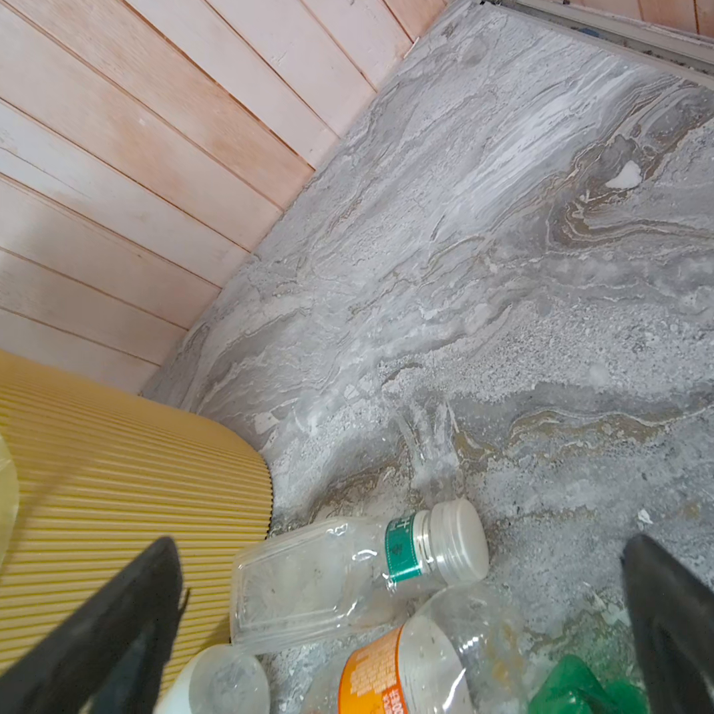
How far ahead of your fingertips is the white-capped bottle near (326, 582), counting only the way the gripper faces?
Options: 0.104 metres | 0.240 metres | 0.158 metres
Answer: 0.104 metres
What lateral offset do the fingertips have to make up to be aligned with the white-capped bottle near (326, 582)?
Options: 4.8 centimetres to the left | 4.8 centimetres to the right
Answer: 4.8 centimetres to the left
